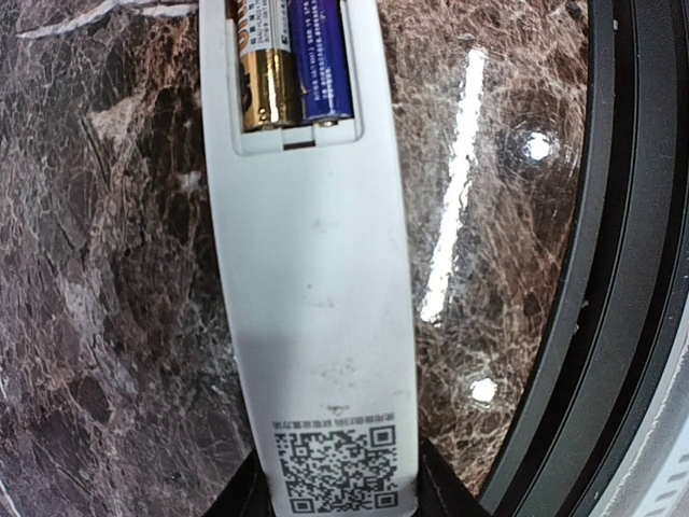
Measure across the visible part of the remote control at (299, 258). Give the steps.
Physical size ≈ 3.4 cm
Opposite edges: (220, 266), (407, 248)
Apparent size = sqrt((407 - 220)^2 + (266 - 248)^2) = 188 px
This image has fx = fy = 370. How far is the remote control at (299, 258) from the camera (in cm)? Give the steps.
Distance = focal length * physical size / apparent size = 370 * 3.4 / 188 = 6.7 cm
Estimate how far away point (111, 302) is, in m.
0.090
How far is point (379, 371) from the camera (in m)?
0.068
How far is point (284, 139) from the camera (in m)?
0.064
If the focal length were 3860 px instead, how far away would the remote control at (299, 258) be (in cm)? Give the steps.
Distance = focal length * physical size / apparent size = 3860 * 3.4 / 188 = 69.8 cm
